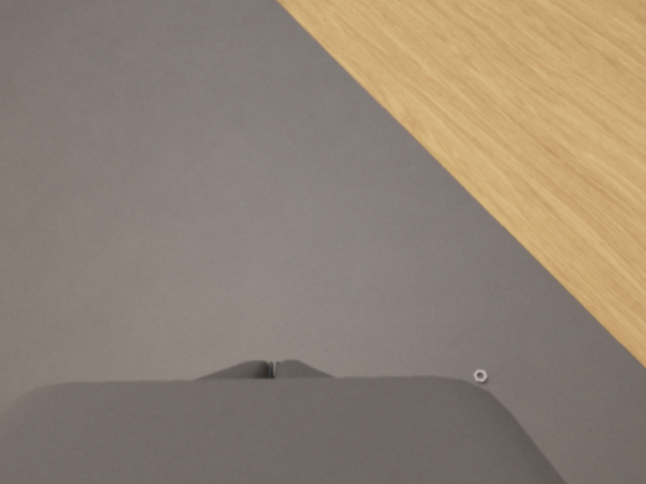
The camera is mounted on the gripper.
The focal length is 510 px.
- Not the pixel distance, the real one: how far is the nut near (480, 371) from the surface at (493, 69)? Report lengths in cm.
- Approximately 135.5 centimeters
- How far into the scene is the surface at (493, 69), counting from the camera? Report lengths in cm.
- Approximately 157.8 centimeters
- the camera and the nut near (480, 371) less than 70 centimeters apart?
- Yes
- What is the distance between the camera and the surface at (555, 396)? Report lengths in cm.
- Approximately 43.1 centimeters
